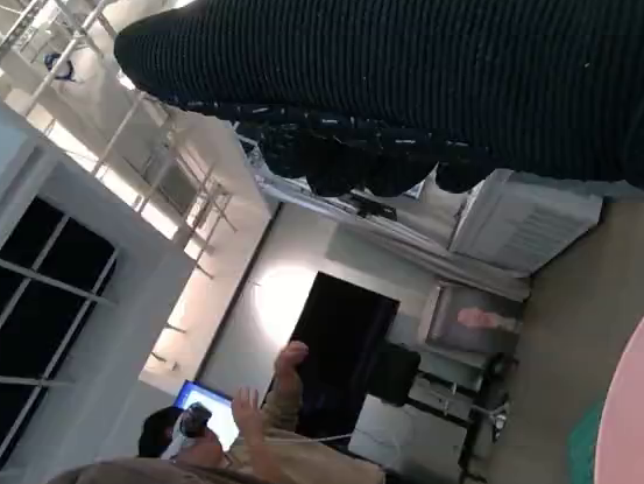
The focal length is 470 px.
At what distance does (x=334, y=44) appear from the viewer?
0.077 meters

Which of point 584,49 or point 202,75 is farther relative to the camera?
point 202,75

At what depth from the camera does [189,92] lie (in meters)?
0.091

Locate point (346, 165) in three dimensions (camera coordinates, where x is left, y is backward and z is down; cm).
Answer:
(-0.7, -13.4, -2.2)

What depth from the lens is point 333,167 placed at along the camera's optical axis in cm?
13.3

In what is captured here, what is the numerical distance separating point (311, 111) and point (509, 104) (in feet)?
0.111

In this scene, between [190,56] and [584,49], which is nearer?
[584,49]

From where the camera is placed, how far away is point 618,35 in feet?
0.199

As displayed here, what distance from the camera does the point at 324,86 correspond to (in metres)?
0.080

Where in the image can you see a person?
(209,450)

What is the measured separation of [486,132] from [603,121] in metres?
0.016

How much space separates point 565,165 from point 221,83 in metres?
0.061

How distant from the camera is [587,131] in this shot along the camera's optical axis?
66 mm

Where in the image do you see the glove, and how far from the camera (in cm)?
(452, 65), 7.1 cm

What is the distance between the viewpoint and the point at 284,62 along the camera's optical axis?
0.082 m

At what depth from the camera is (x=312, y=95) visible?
82 millimetres

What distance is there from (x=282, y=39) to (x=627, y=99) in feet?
0.178

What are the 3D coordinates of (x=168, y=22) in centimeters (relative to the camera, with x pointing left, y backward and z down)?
(3.0, -9.1, -4.2)
